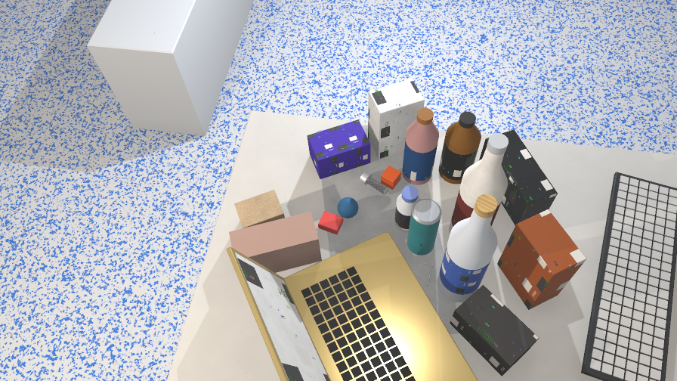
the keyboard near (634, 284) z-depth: 103.3 cm
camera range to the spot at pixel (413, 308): 103.1 cm
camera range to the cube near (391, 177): 116.0 cm
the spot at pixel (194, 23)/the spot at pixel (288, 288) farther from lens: the spot at pixel (194, 23)
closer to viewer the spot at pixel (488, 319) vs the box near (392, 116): the spot at pixel (488, 319)
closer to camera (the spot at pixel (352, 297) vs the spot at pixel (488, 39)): the spot at pixel (352, 297)
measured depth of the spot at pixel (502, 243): 110.6 cm
